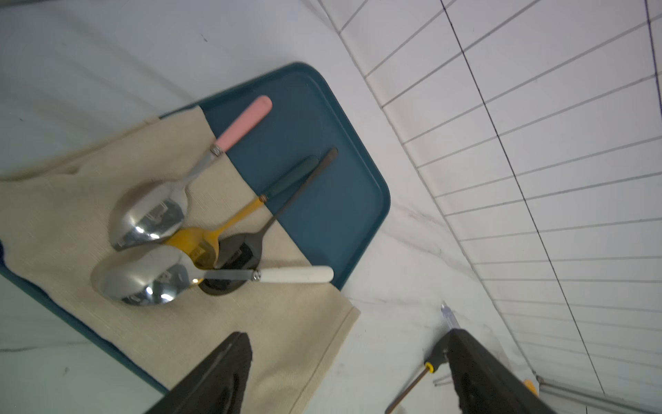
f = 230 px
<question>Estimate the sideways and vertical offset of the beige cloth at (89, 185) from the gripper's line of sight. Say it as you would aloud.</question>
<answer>Left by seventeen centimetres, up by three centimetres.</answer>
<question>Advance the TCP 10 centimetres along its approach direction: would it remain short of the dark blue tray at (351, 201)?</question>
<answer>Yes.</answer>
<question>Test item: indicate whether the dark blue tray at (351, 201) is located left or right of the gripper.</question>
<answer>Right.</answer>
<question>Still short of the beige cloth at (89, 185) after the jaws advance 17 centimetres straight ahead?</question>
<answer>No.</answer>
